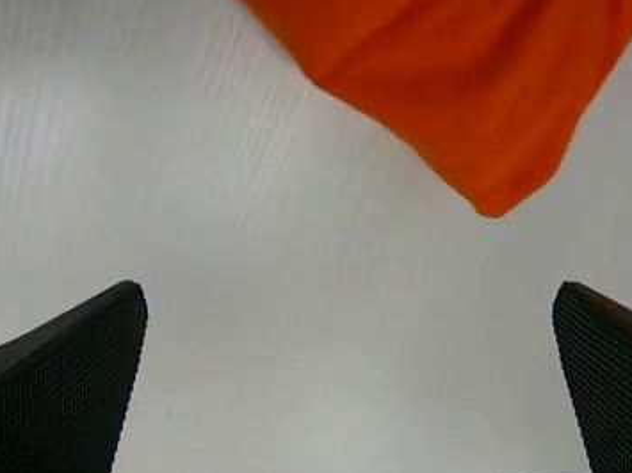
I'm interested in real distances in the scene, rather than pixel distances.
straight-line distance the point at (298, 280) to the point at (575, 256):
158 mm
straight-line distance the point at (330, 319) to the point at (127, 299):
174 mm
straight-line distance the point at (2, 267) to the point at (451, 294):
195 mm
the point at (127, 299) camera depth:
145 mm
